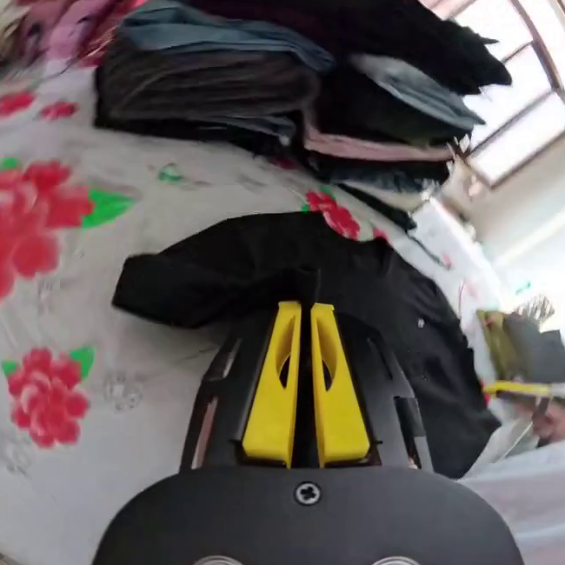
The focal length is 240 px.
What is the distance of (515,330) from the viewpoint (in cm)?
61.8

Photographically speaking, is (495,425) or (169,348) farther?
(495,425)

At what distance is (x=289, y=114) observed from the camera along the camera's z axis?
527 millimetres

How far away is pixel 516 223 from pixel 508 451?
2.494 metres

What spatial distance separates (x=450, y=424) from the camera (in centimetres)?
36.0

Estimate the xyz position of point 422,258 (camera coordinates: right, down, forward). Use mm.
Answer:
(505, -96, 801)

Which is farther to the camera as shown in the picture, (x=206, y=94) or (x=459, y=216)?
(x=459, y=216)

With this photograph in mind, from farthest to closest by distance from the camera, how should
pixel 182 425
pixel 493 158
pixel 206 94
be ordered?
pixel 493 158 → pixel 206 94 → pixel 182 425

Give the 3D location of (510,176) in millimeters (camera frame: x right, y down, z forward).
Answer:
(2255, -1157, 1663)

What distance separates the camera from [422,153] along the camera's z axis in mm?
554

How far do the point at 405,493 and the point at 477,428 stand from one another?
60.2cm

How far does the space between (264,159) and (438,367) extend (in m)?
0.656

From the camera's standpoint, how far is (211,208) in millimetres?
402

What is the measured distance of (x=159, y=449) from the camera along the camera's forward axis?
184mm

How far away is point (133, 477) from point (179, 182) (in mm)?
424

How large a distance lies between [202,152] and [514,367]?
1.147m

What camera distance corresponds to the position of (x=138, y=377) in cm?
21.7

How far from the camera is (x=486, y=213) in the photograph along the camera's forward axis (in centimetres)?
213.7

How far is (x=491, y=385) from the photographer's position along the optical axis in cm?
55.0

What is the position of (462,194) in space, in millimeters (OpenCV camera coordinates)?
(2021, -1069, 2230)

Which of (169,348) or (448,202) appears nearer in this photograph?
(169,348)

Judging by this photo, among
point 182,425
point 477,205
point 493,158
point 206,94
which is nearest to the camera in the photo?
point 182,425

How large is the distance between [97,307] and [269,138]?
1.810ft
